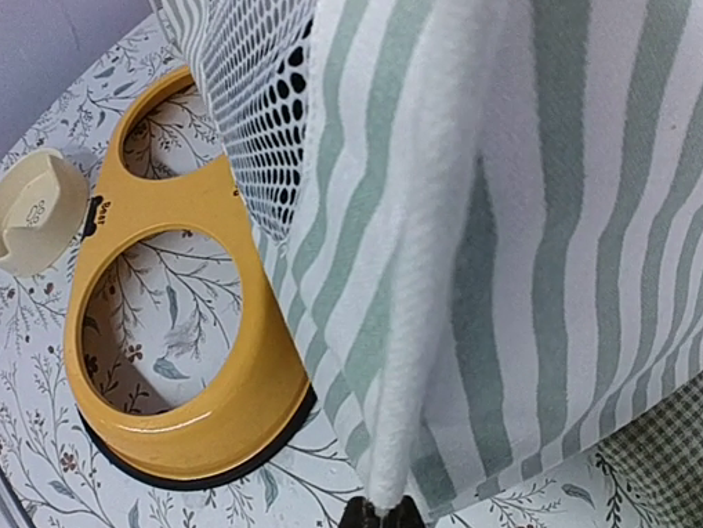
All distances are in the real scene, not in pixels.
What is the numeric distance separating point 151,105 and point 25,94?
0.29m

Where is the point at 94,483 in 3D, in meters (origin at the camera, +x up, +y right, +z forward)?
(-0.156, -0.188, 0.281)

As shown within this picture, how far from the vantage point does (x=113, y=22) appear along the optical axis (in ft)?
1.86

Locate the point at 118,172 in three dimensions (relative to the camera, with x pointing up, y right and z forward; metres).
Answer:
(0.074, -0.188, 0.342)

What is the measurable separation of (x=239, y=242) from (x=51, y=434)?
0.730 feet

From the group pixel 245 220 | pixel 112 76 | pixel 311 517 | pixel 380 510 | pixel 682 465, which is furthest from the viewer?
pixel 112 76

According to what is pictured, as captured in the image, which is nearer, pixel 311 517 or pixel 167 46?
pixel 311 517

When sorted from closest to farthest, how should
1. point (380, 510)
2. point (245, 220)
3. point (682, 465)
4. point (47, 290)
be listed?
point (380, 510), point (682, 465), point (245, 220), point (47, 290)

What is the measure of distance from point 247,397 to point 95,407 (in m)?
0.10

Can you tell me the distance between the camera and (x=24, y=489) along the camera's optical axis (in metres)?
0.29

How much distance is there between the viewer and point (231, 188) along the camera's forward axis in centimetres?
30.8

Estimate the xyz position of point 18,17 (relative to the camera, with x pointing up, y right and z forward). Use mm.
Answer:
(318, -434, 448)

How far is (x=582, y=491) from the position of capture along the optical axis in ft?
0.75

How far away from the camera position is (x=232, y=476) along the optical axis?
26.7 cm

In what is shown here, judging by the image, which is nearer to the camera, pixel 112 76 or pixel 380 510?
pixel 380 510

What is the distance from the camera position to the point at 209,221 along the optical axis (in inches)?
11.84

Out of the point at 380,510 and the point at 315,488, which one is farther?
the point at 315,488

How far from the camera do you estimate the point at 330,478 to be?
259 mm

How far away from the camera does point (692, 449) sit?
176 mm

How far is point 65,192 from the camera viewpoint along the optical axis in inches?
14.37

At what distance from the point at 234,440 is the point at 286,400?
0.132ft

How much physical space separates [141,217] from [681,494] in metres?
0.37

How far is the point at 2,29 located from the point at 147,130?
11.94 inches
